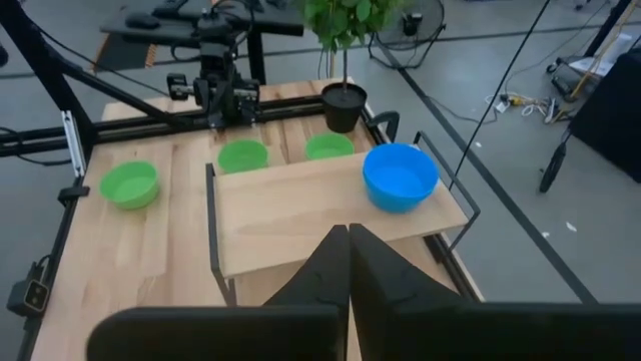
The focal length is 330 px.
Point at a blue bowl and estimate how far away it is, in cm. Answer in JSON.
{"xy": [399, 168], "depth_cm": 57.5}
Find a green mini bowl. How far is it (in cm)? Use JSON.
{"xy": [328, 145], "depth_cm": 82.0}
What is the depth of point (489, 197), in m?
1.832
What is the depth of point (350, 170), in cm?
60.0
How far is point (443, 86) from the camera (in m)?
2.578
